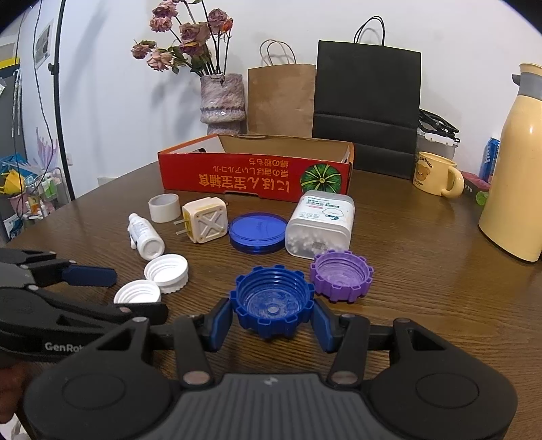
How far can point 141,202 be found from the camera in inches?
15.20

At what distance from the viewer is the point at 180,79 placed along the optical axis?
72.1 centimetres

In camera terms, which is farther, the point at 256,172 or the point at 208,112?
the point at 208,112

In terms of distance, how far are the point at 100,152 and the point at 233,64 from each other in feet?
2.923

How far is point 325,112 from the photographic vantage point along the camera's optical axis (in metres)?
0.538

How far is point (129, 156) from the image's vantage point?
98.7 cm

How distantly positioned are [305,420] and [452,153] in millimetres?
656

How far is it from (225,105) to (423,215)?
56.4cm

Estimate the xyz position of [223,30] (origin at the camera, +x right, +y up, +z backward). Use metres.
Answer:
(-0.108, 0.477, -0.403)

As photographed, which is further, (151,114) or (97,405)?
(151,114)

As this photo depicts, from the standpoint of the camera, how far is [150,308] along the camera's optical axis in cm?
15.3

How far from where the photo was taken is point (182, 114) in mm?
794

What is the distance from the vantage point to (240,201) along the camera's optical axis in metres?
0.381

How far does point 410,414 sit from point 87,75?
61.83 inches

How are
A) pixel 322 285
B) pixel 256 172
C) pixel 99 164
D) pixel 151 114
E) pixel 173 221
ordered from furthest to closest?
pixel 99 164, pixel 151 114, pixel 256 172, pixel 173 221, pixel 322 285

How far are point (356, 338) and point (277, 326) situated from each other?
0.059 m

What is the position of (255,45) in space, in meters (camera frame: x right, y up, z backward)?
(-0.051, 0.603, -0.585)

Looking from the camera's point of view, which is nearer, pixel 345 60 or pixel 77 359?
pixel 77 359

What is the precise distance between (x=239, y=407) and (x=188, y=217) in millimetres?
237

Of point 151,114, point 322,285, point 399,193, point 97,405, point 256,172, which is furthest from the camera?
point 151,114

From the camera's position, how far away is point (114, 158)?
1.029m

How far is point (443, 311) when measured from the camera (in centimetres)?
18.5

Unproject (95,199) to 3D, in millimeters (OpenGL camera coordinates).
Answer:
(-360, 91, -415)
